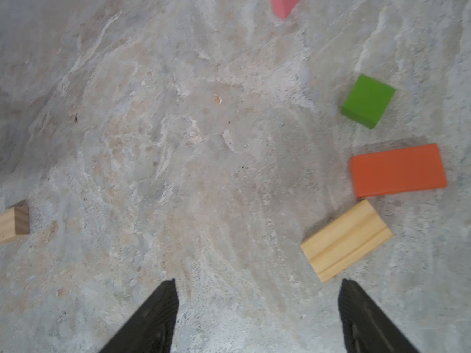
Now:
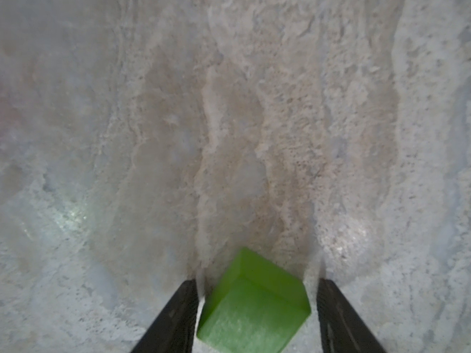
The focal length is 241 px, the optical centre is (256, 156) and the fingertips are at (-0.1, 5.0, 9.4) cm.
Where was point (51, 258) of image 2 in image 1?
[289, 60]
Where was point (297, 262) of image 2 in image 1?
[399, 87]
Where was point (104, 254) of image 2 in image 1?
[312, 63]
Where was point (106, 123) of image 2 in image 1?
[338, 16]
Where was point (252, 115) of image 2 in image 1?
[397, 24]
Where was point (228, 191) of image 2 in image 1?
[377, 49]
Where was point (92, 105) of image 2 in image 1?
[335, 10]
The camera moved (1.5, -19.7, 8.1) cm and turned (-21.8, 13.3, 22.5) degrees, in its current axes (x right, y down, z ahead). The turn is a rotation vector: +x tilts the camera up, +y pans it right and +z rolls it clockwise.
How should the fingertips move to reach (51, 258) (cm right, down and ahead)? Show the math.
In image 1: (289, 60)
Lens distortion: small
Without the rotation = (289, 60) rotated by (21.8, -13.3, -22.5) degrees = (162, -69)
Disparity in y = -69 - 258 = -327 px
Pixels from centre = -69 - 156 = -225 px
Depth = (focal length * move down - pixels from centre * move ahead) / disparity = (241 * (-19.7) - (-225) * 8.1) / (-327) = (-4747.7 - (-1822.5)) / (-327) = -2925.2 / (-327) = 8.9 cm
Right of the camera ~ -7.5 cm
Down from the camera ~ 3.5 cm
From the fingertips = (right, down, depth) - fingertips = (-7.5, 3.5, 8.9) - (-0.1, 5.0, 9.4) = (-7.4, -1.5, -0.5) cm
Between the fingers? no
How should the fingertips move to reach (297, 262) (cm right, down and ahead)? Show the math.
In image 1: (399, 87)
Lens distortion: small
Without the rotation = (399, 87) rotated by (21.8, -13.3, -22.5) degrees = (297, -65)
Disparity in y = -65 - 262 = -327 px
Pixels from centre = -65 - 156 = -221 px
Depth = (focal length * move down - pixels from centre * move ahead) / disparity = (241 * (-19.7) - (-221) * 8.1) / (-327) = (-4747.7 - (-1790.1)) / (-327) = -2957.6 / (-327) = 9.0 cm
Right of the camera ~ 1.5 cm
Down from the camera ~ 3.7 cm
From the fingertips = (right, down, depth) - fingertips = (1.5, 3.7, 9.0) - (-0.1, 5.0, 9.4) = (1.6, -1.3, -0.4) cm
Between the fingers? maybe
